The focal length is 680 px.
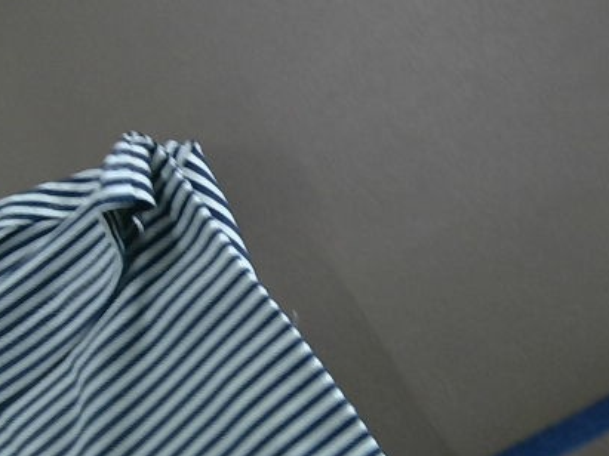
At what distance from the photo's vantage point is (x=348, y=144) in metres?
0.264

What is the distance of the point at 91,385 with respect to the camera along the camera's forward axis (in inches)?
9.95

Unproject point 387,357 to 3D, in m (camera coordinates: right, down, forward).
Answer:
(0.029, 0.045, 0.239)

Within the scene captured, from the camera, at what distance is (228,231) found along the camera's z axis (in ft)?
0.826

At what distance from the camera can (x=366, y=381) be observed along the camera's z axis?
0.783ft

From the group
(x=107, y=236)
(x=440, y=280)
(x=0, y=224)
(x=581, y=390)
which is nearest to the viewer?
(x=581, y=390)

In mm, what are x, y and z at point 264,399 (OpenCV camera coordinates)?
(-14, 58, 231)

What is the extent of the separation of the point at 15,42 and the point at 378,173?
187mm

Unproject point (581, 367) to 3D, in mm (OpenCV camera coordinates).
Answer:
(89, 45, 222)

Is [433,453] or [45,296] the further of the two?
[45,296]

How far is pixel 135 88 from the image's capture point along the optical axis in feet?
0.971

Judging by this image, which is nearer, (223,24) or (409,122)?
(409,122)

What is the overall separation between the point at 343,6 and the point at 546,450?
18.3 cm

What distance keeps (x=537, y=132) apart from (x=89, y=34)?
0.650 ft

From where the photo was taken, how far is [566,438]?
21.8 cm

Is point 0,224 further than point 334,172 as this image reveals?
Yes

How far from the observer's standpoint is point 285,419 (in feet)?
0.746

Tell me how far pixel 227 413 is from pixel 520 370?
10.0 cm

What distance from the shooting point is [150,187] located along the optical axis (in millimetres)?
258

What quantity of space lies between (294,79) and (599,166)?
0.119m

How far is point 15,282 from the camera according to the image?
0.885 ft

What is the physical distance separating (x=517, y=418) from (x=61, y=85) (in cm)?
23.4

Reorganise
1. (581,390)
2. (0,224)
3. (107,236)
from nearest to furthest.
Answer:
(581,390), (107,236), (0,224)
